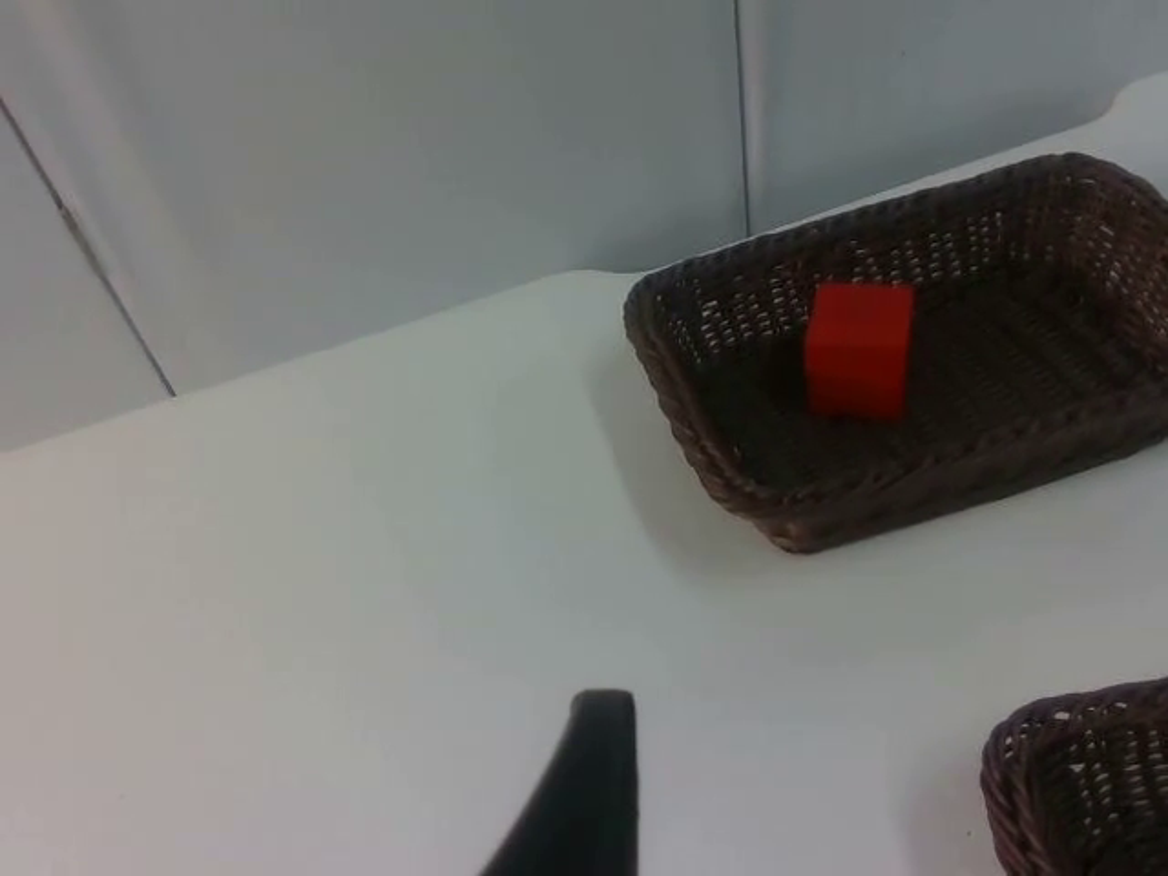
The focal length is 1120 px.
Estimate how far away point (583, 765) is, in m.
0.097
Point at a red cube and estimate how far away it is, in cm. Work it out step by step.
Location: (862, 323)
Endpoints: (853, 415), (862, 286)
Size in the image = √((862 − 853)² + (415 − 286)²) = 129 px
Real size ≈ 6.7 cm
Distance from the camera = focal length × real size / size in the image = 1120 × 6.7 / 129 = 58.2 cm
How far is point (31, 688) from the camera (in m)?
0.571
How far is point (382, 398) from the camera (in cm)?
68.5
